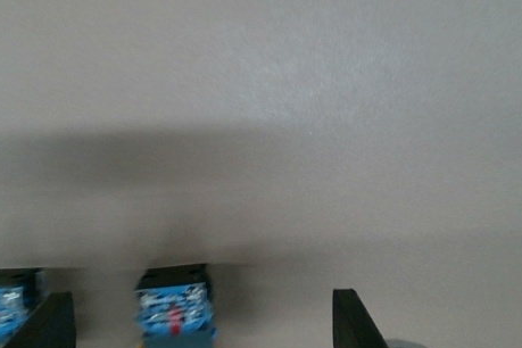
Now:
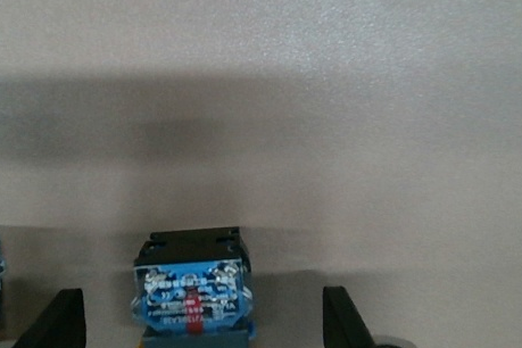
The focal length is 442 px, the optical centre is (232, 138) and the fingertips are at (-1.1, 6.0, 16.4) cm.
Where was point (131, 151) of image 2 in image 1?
[139, 196]
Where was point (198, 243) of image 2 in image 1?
[177, 275]
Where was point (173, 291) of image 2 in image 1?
[160, 305]
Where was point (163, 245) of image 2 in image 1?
[153, 276]
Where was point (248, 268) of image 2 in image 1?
[209, 289]
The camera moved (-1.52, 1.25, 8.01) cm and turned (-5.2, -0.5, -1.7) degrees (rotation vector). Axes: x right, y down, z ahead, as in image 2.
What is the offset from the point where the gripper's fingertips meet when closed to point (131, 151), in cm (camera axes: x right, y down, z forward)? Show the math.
Match in image 1: (139, 196)
Lens distortion: too large to triangulate
Estimated depth ~ 15.5 cm
Right of the camera = (x - centre x) * depth / focal length = (131 - 232) * 15.5 / 442 = -3.5 cm
Down from the camera = (y - centre y) * depth / focal length = (151 - 138) * 15.5 / 442 = 0.5 cm
Offset = (right, down, depth) - fingertips = (-3.5, 0.5, 15.5) - (-1.1, 6.0, 16.4) = (-2.4, -5.5, -0.9) cm
Between the fingers? no
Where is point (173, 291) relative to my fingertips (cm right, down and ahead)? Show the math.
Match in image 1: (160, 305)
Lens distortion: small, but the parallax is too slight for a reliable depth
Estimated depth ~ 13.6 cm
Right of the camera = (x - centre x) * depth / focal length = (173 - 232) * 13.6 / 442 = -1.8 cm
Down from the camera = (y - centre y) * depth / focal length = (291 - 138) * 13.6 / 442 = 4.7 cm
Offset = (right, down, depth) - fingertips = (-1.8, 4.7, 13.6) - (-1.1, 6.0, 16.4) = (-0.7, -1.3, -2.8) cm
Between the fingers? maybe
